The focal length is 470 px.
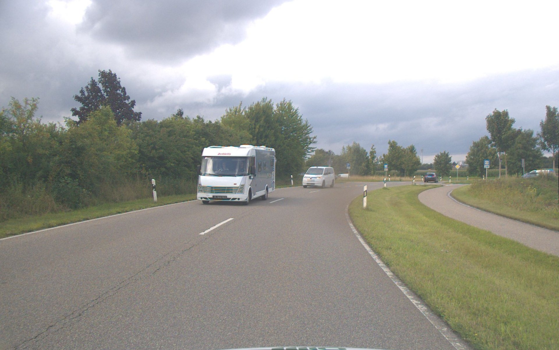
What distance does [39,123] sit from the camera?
17.2 m

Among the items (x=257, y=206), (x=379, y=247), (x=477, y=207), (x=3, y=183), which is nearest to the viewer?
(x=379, y=247)

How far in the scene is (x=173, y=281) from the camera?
6437 mm

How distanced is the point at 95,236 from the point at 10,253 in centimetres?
226

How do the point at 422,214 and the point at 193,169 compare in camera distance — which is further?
the point at 193,169

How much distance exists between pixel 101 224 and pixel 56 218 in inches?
106

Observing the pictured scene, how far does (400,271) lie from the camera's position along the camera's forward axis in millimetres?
7311

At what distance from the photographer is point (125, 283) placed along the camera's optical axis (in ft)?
20.5

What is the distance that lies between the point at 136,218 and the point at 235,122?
3176 cm

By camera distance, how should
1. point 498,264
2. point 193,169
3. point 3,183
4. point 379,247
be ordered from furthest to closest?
point 193,169 → point 3,183 → point 379,247 → point 498,264

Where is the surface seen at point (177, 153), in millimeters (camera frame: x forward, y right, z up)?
(28806, -6521, 1074)

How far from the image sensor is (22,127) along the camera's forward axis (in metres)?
16.6

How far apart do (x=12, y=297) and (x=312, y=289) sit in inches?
140

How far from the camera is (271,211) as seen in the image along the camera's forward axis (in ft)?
59.1

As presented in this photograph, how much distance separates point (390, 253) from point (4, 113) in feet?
44.9

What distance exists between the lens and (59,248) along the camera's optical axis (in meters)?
8.74

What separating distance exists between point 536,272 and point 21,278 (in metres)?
7.74

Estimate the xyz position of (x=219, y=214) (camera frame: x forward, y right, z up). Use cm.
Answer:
(1589, -216, -137)

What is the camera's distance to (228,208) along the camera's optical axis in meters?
18.7

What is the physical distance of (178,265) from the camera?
759cm

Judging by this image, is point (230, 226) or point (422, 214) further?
point (422, 214)

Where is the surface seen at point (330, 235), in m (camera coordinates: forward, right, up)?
(11.51, 1.13, -1.48)
